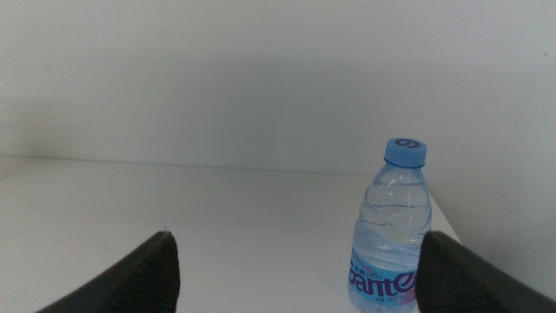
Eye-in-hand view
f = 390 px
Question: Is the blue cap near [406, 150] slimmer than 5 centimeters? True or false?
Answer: true

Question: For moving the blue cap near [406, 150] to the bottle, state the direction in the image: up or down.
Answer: down

